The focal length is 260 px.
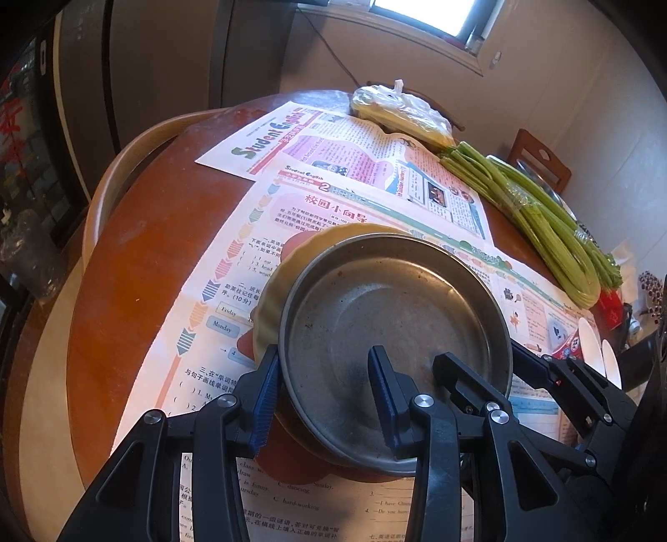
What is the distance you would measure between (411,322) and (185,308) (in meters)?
0.15

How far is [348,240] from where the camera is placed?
0.15 metres

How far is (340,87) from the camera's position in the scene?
0.97 metres

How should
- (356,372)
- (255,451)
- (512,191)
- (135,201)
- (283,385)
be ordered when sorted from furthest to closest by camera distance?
(512,191), (135,201), (356,372), (283,385), (255,451)

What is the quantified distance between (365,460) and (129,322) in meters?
0.17

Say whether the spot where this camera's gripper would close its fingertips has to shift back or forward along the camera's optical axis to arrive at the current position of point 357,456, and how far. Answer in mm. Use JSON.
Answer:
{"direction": "back", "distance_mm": 30}

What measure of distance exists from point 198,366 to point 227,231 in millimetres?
110

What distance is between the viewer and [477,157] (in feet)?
1.16

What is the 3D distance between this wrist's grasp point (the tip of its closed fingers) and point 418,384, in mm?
54

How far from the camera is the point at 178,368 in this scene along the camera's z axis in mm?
133

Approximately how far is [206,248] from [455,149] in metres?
0.43

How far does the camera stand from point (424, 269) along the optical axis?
16.6 centimetres

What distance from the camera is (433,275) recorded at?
165 mm

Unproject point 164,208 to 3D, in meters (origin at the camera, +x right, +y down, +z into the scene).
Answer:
(-0.149, -0.070, 0.193)

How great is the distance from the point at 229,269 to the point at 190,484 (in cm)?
14.9

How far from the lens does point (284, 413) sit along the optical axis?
4.22 inches

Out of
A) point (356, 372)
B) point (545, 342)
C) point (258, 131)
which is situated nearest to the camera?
point (356, 372)

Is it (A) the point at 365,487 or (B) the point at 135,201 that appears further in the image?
(B) the point at 135,201

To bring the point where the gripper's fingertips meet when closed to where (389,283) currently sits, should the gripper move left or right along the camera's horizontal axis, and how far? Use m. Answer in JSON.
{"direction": "right", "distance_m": 0.038}

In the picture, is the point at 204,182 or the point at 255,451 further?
the point at 204,182

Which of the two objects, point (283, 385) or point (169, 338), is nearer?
point (283, 385)

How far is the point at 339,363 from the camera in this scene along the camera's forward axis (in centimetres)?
13.0

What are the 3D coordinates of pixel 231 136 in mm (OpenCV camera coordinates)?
(-126, -192, 275)

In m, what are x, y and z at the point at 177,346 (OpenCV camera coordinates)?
(-0.096, 0.038, 0.140)

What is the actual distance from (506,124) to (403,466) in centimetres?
152.1

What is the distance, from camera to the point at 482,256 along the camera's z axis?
0.27 meters

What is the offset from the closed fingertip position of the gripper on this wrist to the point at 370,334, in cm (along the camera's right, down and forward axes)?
(2.3, -0.7, 1.2)
